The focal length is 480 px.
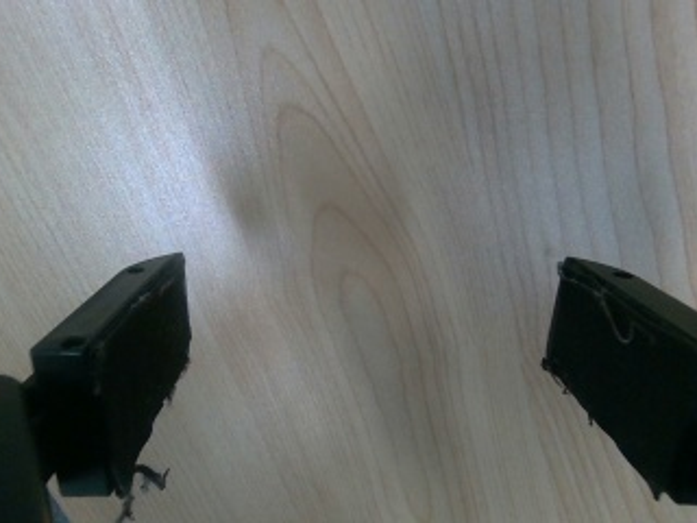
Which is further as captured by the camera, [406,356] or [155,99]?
[406,356]

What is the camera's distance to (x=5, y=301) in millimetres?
140

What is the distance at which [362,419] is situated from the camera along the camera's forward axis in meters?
0.16

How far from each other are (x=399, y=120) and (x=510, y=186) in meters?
0.04

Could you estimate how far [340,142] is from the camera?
134mm

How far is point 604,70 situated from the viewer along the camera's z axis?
5.26 inches

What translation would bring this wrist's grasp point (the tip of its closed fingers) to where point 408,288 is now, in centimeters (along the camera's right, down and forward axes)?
(1.6, 0.2, 3.7)

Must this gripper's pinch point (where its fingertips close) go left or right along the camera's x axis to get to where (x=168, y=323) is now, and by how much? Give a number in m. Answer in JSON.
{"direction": "left", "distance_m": 0.037}

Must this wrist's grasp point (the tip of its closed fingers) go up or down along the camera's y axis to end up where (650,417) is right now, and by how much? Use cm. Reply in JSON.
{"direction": "down", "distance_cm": 1.8}

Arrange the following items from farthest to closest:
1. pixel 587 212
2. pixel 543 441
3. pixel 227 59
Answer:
pixel 543 441 → pixel 587 212 → pixel 227 59

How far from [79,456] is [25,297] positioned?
0.324 feet

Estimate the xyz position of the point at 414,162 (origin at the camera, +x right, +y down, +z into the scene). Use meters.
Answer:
(0.019, -0.028, 0.137)

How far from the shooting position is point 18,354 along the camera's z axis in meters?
0.14

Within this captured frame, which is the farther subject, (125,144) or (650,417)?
(125,144)

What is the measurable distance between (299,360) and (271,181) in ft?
0.19

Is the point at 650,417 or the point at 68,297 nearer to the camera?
the point at 650,417

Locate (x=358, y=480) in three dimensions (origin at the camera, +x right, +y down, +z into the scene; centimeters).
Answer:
(0.3, 7.9, 17.1)

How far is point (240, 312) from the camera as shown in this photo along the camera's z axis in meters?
0.15

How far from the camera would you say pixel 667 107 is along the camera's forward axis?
13.8 centimetres

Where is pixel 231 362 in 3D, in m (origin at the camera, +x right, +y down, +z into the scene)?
(-0.038, 0.033, 0.153)

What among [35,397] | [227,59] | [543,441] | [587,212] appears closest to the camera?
[35,397]

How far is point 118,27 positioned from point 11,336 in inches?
3.94

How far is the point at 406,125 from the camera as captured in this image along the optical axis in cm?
13.4

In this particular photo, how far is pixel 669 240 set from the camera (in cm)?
15.1

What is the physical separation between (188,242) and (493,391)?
0.11 m

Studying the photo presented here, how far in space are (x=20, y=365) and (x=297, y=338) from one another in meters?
0.09

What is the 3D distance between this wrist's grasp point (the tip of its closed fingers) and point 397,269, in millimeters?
37
